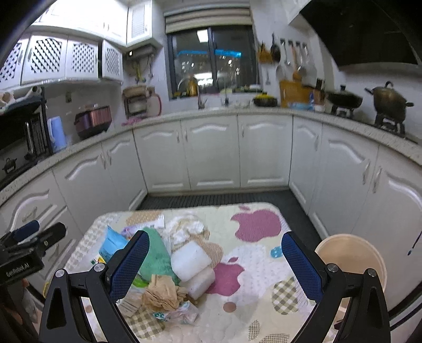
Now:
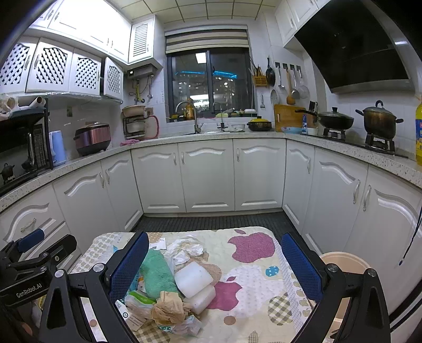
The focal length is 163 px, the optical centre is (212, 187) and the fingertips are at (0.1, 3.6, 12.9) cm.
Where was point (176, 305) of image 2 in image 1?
[168, 291]
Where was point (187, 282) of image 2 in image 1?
[183, 264]
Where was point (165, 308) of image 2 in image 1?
[156, 294]
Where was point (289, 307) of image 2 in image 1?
[295, 294]
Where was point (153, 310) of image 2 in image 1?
[144, 295]
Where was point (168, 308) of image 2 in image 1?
[159, 293]
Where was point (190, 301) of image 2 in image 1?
[186, 285]
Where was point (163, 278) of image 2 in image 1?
[157, 259]
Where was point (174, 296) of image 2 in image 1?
[167, 280]
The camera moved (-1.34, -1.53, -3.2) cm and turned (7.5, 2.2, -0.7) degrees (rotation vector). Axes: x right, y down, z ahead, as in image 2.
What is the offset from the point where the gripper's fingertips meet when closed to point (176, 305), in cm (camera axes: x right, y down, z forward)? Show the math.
Match in image 1: (168, 291)
Lens distortion: noticeable, but triangulation still works here
Corrected for the turn = (168, 291) rotated by (-7.5, -2.2, 0.7) degrees = (155, 325)
Disparity in x = 155 − 176 = -21 px
Pixels from centre = 155 − 212 = -57 px
Depth = (focal length × move right − pixels from centre × move ahead) / disparity = (163 × (-1.34) − (-57) × (-3.2)) / (-21) = (-218.42 − 182.4) / (-21) = -400.82 / (-21) = 19.1 cm
Right of the camera ≈ -5.3 cm
Down from the camera ≈ 17.6 cm
From the fingertips = (right, down, depth) − fingertips = (-5.3, 17.6, 19.1) − (0.1, 3.6, 12.9) = (-5.4, 14.0, 6.2) cm
Would closing now pinch that exact spot? no
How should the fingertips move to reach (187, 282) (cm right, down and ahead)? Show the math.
Match in image 1: (183, 264)
Lens distortion: noticeable, but triangulation still works here
Corrected for the turn = (183, 264) rotated by (-7.5, -2.2, 0.7) degrees = (173, 292)
Disparity in x = 173 − 187 = -14 px
Pixels from centre = 173 − 212 = -39 px
Depth = (focal length × move right − pixels from centre × move ahead) / disparity = (163 × (-1.34) − (-39) × (-3.2)) / (-14) = (-218.42 − 124.8) / (-14) = -343.22 / (-14) = 24.5 cm
Right of the camera ≈ -4.2 cm
Down from the camera ≈ 16.3 cm
From the fingertips = (right, down, depth) − fingertips = (-4.2, 16.3, 24.5) − (0.1, 3.6, 12.9) = (-4.3, 12.7, 11.6) cm
Would closing now pinch that exact spot? no
